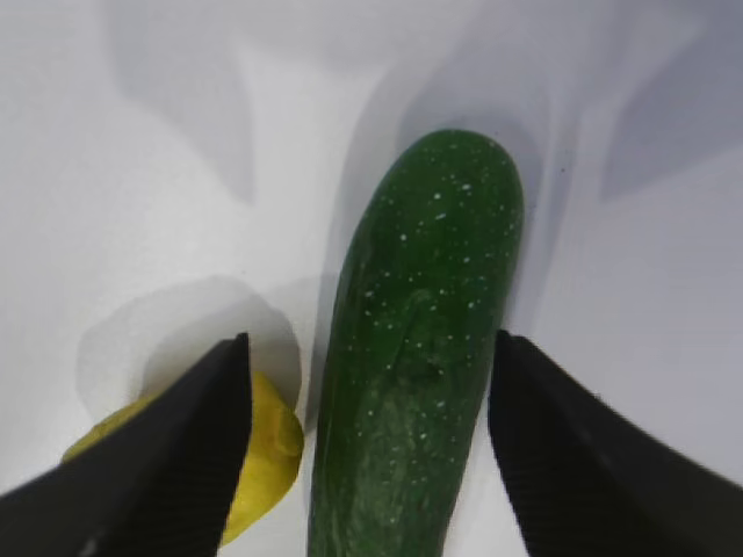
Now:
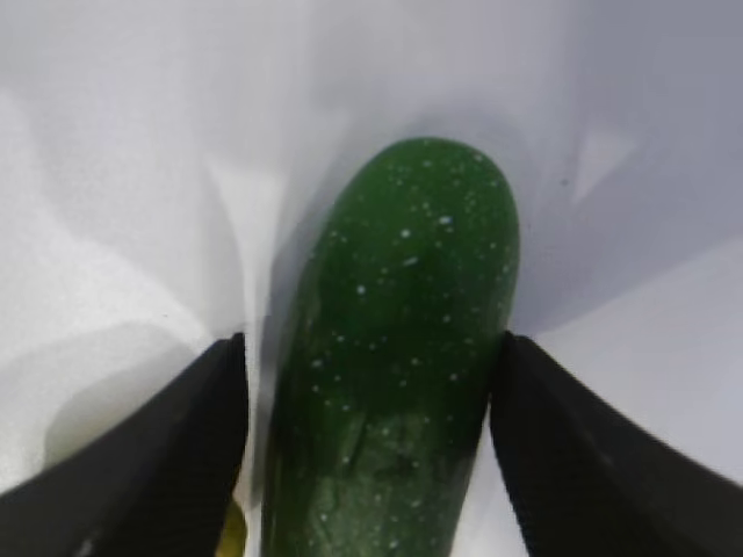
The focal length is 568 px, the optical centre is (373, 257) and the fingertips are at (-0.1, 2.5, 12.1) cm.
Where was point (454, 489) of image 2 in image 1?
[471, 396]
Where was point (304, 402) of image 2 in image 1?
[358, 324]
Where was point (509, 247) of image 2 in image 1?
[514, 210]
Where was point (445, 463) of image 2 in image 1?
[463, 374]
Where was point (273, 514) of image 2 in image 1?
[329, 417]
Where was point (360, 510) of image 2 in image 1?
[398, 406]
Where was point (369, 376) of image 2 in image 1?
[408, 301]
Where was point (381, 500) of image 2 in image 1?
[414, 399]
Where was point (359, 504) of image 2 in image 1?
[398, 402]
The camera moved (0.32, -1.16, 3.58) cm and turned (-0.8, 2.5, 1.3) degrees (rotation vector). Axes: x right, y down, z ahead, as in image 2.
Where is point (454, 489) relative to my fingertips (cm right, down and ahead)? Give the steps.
In image 1: (471, 396)
Lens distortion: small
Without the rotation = (471, 396) rotated by (0.8, -2.5, -1.3) degrees = (448, 385)
Shift in y = 385 - 489 = -104 px
Pixels from centre = 385 - 257 = 128 px
Depth = (focal length × move down - pixels from centre × move ahead) / shift = (568 × (-1.16) - 128 × 3.58) / (-104) = (-658.88 - 458.24) / (-104) = -1117.12 / (-104) = 10.7 cm
Right of the camera = (x - centre x) × depth / focal length = (454 - 373) × 10.7 / 568 = 1.5 cm
Down from the camera = (y - centre y) × depth / focal length = (489 - 257) × 10.7 / 568 = 4.4 cm
From the fingertips = (right, down, depth) - fingertips = (1.5, 4.4, 10.7) - (-0.1, 2.5, 12.1) = (1.6, 1.9, -1.4) cm
Between the fingers? maybe
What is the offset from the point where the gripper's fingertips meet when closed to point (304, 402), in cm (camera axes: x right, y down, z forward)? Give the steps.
In image 1: (358, 324)
Lens distortion: small
Without the rotation = (358, 324) rotated by (0.8, -2.5, -1.3) degrees = (335, 317)
Shift in y = 317 - 402 = -85 px
Pixels from centre = 317 - 257 = 60 px
Depth = (focal length × move down - pixels from centre × move ahead) / shift = (568 × (-1.16) - 60 × 3.58) / (-85) = (-658.88 - 214.8) / (-85) = -873.68 / (-85) = 10.3 cm
Right of the camera = (x - centre x) × depth / focal length = (304 - 373) × 10.3 / 568 = -1.3 cm
Down from the camera = (y - centre y) × depth / focal length = (402 - 257) × 10.3 / 568 = 2.6 cm
From the fingertips = (right, down, depth) - fingertips = (-1.3, 2.6, 10.3) - (-0.1, 2.5, 12.1) = (-1.2, 0.1, -1.8) cm
Between the fingers? yes
